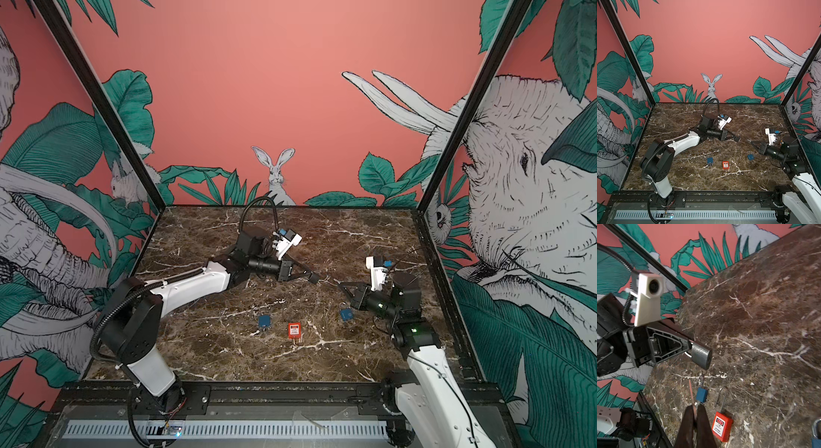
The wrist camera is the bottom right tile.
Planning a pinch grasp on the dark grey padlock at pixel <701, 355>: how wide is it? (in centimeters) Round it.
3cm
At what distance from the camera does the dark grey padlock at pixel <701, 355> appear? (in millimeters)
168mm
